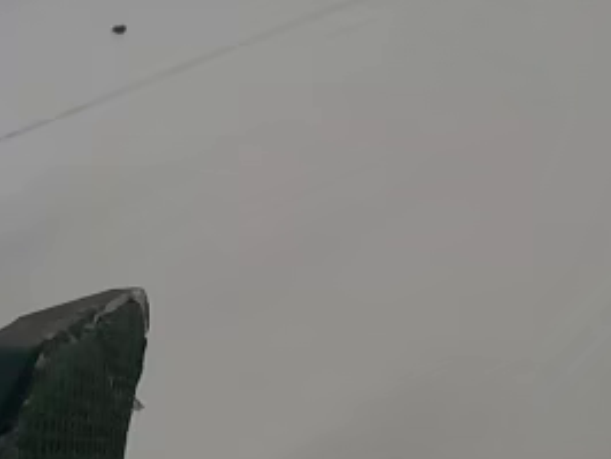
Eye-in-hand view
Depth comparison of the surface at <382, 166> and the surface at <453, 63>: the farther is the surface at <453, 63>.
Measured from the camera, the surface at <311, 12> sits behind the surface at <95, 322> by 209 mm.
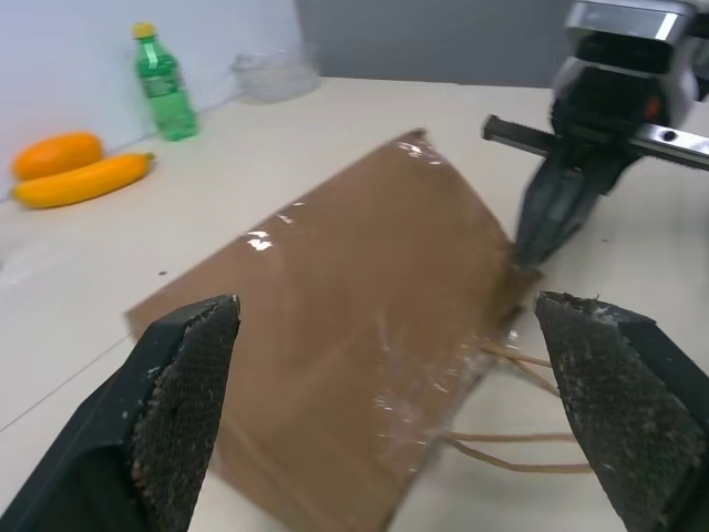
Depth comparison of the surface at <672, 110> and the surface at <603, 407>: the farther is the surface at <672, 110>.
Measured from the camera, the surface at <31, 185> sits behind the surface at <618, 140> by 313 mm.
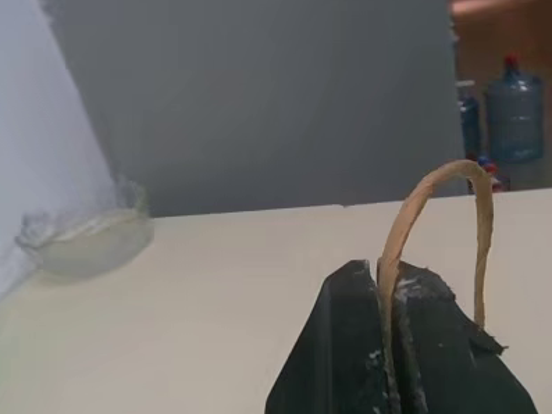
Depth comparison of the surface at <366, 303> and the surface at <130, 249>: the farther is the surface at <130, 249>.
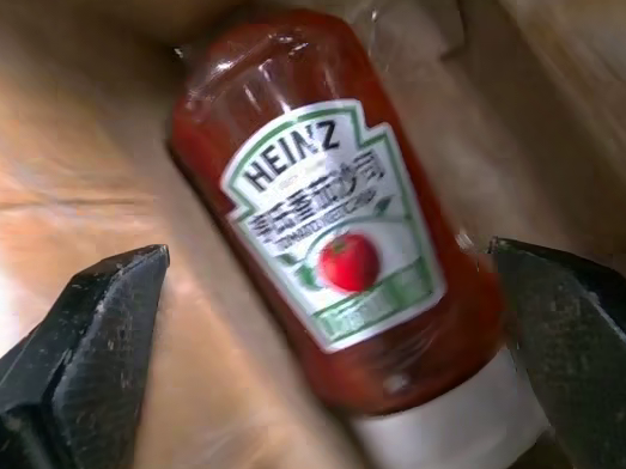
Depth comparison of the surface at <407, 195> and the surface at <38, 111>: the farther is the surface at <407, 195>.
